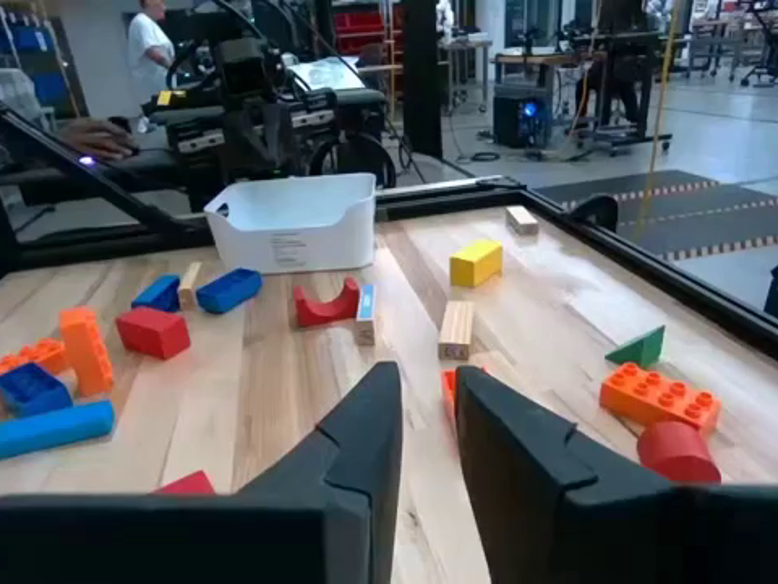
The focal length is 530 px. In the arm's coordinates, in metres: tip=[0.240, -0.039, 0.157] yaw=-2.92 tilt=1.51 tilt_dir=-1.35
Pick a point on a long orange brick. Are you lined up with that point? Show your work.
Long orange brick: pixel (650, 398)
Spot straight below the gripper: below the image
Gap right in the image ≈ 0.152 m
Gap up in the image ≈ 0.186 m
Image right, in the arm's axes = (cos(yaw), sin(yaw)) = (cos(-2.92), sin(-2.92)) = (-0.976, -0.220)
Image up, in the arm's axes = (-sin(yaw), cos(yaw)) = (0.220, -0.976)
Move = gap right × image right + gap up × image up = 0.152 × (-0.976, -0.220) + 0.186 × (0.220, -0.976) = (-0.107, -0.215) m
Goal = tip + move = (0.240, -0.039) + (-0.107, -0.215) = (0.133, -0.254) m
Distance to move = √((-0.107)² + (-0.215)²) = 0.240 m
Lined up (within 0.02 m)? 0.240 ≥ 0.02, so no
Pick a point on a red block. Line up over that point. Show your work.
Red block: pixel (153, 330)
Spot straight below the gripper: below the image
Gap right in the image ≈ -0.217 m
Gap up in the image ≈ 0.307 m
Image right, in the arm's axes = (cos(yaw), sin(yaw)) = (cos(-2.92), sin(-2.92)) = (-0.976, -0.220)
Image up, in the arm's axes = (-sin(yaw), cos(yaw)) = (0.220, -0.976)
Move = gap right × image right + gap up × image up = -0.217 × (-0.976, -0.220) + 0.307 × (0.220, -0.976) = (0.279, -0.252) m
Goal = tip + move = (0.240, -0.039) + (0.279, -0.252) = (0.519, -0.291) m
Distance to move = √(0.279² + (-0.252)²) = 0.376 m
Lined up before the move (within 0.02 m)? 0.376 ≥ 0.02, so no
